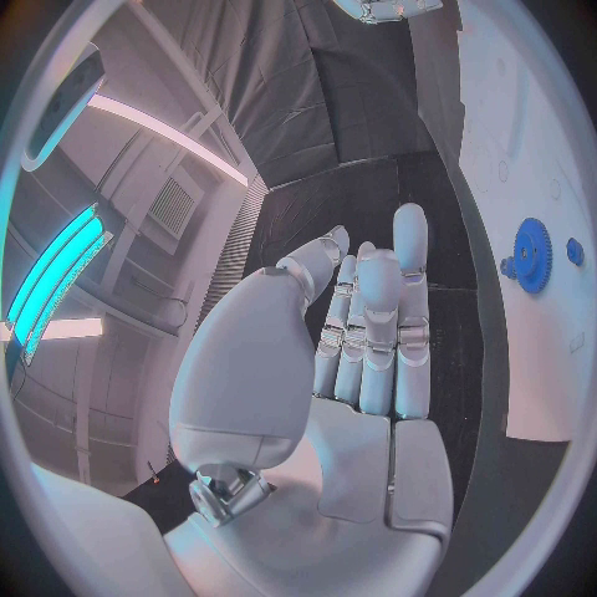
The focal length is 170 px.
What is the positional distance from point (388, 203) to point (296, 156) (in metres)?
0.675

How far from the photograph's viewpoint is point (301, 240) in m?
0.950

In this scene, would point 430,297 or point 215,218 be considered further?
point 215,218

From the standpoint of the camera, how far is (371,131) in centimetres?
78.2

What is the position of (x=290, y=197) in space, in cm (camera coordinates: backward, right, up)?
(-114.3, -8.1, 59.3)

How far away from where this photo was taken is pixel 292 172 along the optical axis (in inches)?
44.59

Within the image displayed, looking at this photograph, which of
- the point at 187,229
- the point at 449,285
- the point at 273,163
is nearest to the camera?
the point at 449,285

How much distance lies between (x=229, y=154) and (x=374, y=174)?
6.560ft

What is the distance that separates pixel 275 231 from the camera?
42.79 inches

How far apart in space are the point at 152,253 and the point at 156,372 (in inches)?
34.90

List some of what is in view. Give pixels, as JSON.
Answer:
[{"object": "blue gear", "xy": [531, 255]}]

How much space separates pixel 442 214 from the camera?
624 millimetres

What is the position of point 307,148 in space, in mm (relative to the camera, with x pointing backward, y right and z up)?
(-958, 42, 800)

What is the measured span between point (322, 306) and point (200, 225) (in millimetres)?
1556

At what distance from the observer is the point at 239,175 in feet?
4.981

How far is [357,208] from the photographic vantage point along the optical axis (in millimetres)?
848

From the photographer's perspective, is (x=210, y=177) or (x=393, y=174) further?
(x=210, y=177)

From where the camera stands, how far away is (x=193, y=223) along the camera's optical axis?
4.967ft
